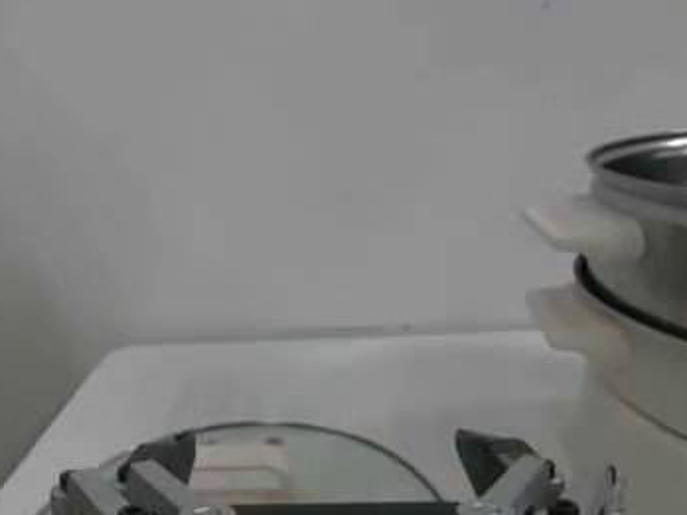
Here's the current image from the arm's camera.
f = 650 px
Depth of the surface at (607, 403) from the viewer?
The surface at (607, 403) is at a depth of 38.5 cm.
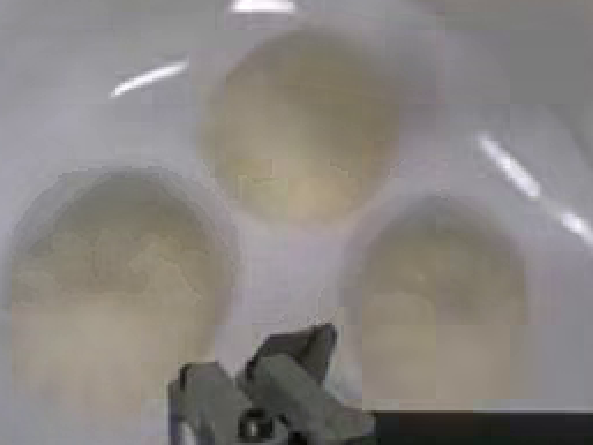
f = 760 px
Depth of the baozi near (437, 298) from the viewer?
The baozi near (437, 298) is at a depth of 33.3 cm.
